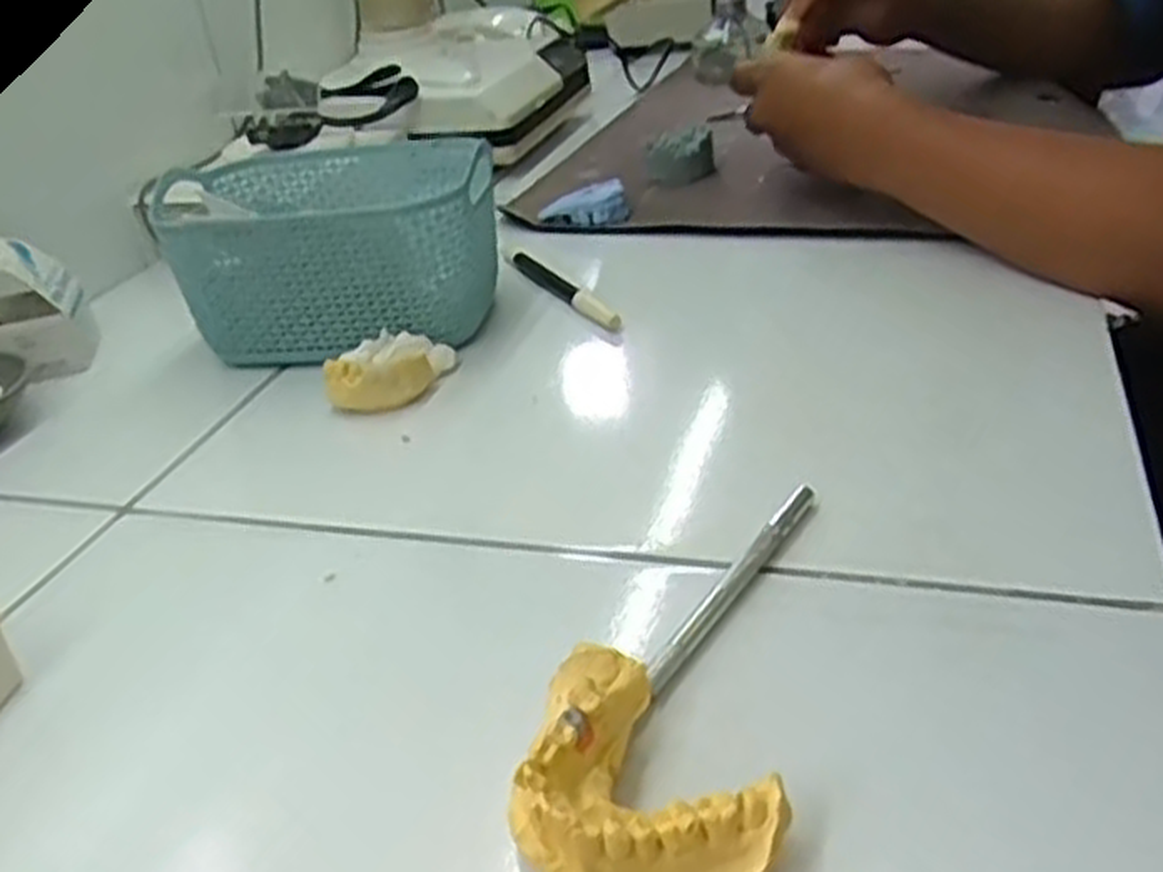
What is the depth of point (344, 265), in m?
0.53
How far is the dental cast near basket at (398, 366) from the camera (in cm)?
50.5
